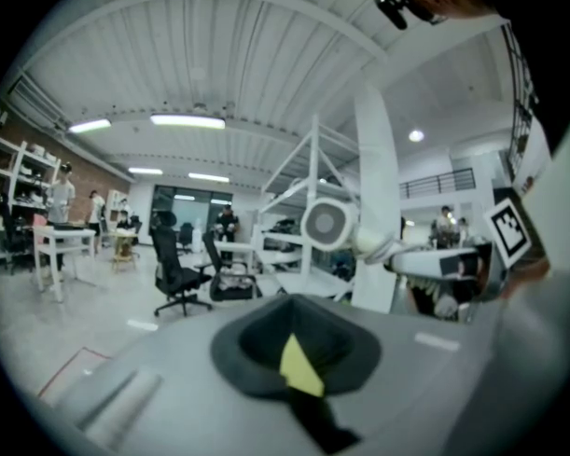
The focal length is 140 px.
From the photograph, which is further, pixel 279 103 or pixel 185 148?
pixel 185 148

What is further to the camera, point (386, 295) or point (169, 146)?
point (169, 146)

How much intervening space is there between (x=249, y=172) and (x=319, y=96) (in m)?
3.083

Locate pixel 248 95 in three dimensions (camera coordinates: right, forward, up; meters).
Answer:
(-0.536, 1.523, 1.888)

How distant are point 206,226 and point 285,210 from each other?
14.567ft

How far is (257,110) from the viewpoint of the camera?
71.73 inches

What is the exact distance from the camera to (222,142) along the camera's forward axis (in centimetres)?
272.6

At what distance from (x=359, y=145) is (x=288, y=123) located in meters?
1.619

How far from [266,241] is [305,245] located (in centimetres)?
460.8

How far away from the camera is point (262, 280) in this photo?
248.9cm

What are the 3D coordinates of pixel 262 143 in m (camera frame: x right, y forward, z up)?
(-0.495, 2.748, 1.838)

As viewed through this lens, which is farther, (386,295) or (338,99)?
(338,99)

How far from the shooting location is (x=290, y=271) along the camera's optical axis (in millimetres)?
1489

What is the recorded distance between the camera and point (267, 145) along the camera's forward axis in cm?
280.1

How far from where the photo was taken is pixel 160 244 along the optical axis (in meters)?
1.132

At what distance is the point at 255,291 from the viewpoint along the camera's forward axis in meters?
1.240

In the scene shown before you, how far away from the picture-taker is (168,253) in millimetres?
1145

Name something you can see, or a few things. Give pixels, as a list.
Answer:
- dryer (326, 224)
